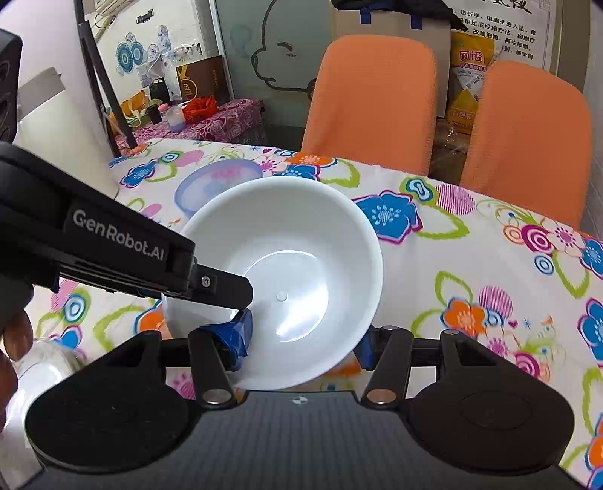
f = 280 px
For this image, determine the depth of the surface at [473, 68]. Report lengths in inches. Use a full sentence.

The depth of the surface at [473, 68] is 28.4in.

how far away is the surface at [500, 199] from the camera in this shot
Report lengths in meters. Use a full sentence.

The surface at [500, 199] is at a depth of 0.595m.

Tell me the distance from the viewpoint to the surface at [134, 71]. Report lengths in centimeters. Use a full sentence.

The surface at [134, 71] has a depth from the camera of 173.6cm.

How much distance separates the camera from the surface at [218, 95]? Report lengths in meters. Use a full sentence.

Measured from the camera, the surface at [218, 95] is 1.412m away.

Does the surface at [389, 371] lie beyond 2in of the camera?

Yes

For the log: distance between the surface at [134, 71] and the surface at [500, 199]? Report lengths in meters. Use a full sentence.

The straight-line distance between the surface at [134, 71] and the surface at [500, 199] is 2.622m.

